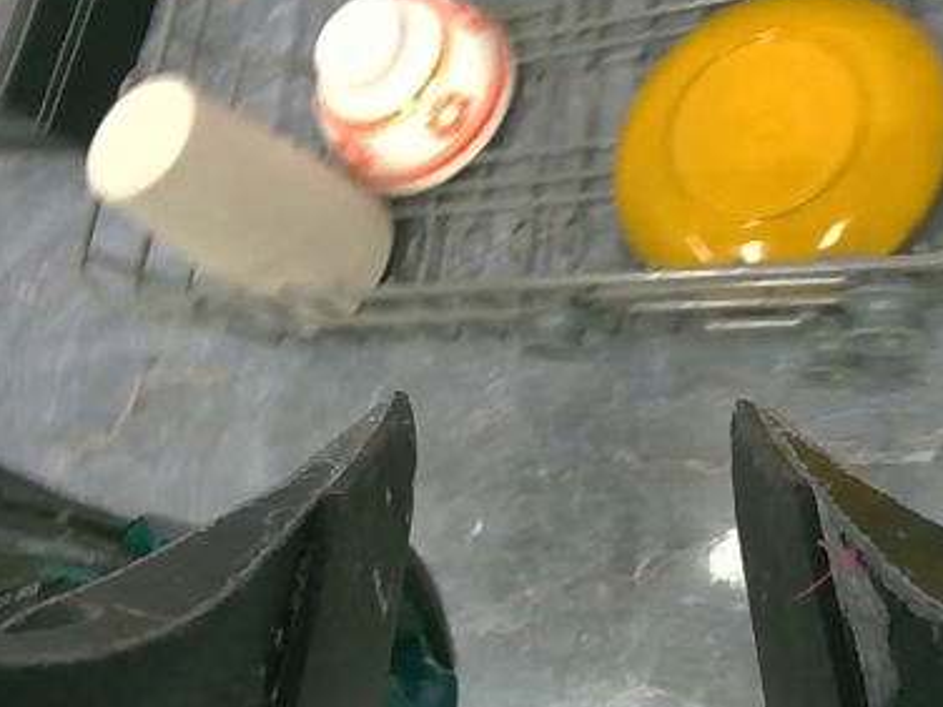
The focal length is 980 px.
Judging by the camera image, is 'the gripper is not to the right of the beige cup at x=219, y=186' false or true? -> false
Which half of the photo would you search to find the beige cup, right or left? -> left
